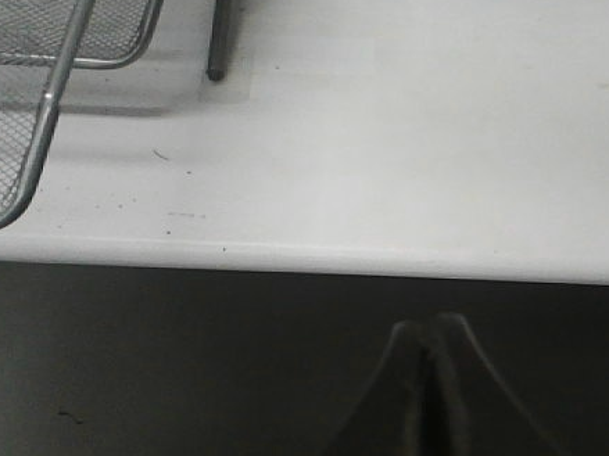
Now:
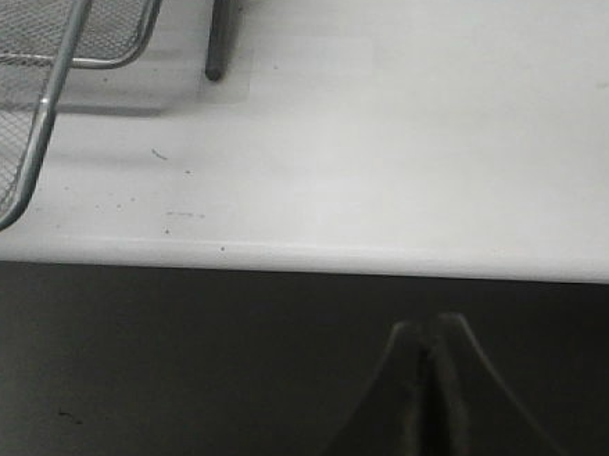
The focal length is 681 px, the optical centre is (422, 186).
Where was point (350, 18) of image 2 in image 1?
[351, 18]
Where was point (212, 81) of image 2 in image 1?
[214, 81]
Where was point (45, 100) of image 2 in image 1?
[47, 100]
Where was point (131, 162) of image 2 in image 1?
[132, 162]
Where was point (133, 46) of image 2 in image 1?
[135, 46]
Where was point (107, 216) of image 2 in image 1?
[108, 217]
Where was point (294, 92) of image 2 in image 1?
[296, 92]
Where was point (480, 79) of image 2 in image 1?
[482, 80]
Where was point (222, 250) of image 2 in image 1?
[223, 250]
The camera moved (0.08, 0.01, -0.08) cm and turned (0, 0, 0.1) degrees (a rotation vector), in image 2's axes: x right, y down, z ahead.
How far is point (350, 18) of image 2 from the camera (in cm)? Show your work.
Same point in image 1: (351, 18)
Lens distortion: small
Corrected for the turn = (351, 18) rotated by (0, 0, -0.1) degrees = (351, 18)
Shift in x = 351 - 350 = 1 px, too small to triangulate
Depth ≈ 44.4 cm
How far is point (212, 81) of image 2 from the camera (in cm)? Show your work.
Same point in image 1: (214, 81)
Lens distortion: small
Corrected for the turn = (214, 81) rotated by (0, 0, -0.1) degrees = (214, 81)
Shift in x = 214 - 212 = 2 px, too small to triangulate
Depth ≈ 41.7 cm
